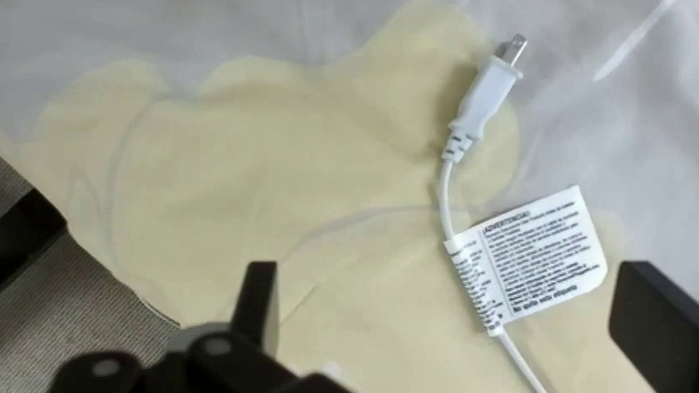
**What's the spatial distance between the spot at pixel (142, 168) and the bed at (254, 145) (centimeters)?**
That's roughly 6.0 centimeters.

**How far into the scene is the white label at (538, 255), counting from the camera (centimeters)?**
31.1 centimeters.

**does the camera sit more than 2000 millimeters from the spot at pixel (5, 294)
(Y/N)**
N

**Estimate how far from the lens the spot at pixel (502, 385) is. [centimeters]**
Looks like 31.4 centimeters.

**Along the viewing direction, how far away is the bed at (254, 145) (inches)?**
I'd estimate 12.3 inches.

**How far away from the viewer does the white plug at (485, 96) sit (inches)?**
Depth: 11.7 inches.

